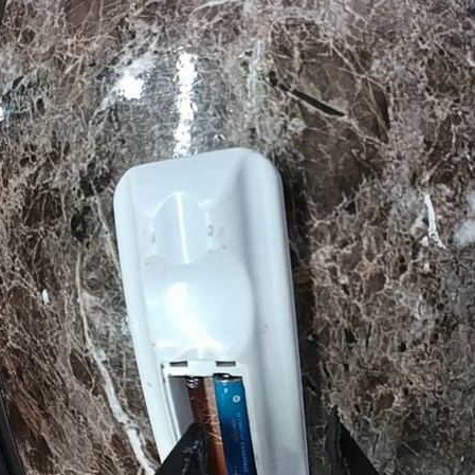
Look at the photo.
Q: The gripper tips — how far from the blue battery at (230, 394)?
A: 1.7 centimeters
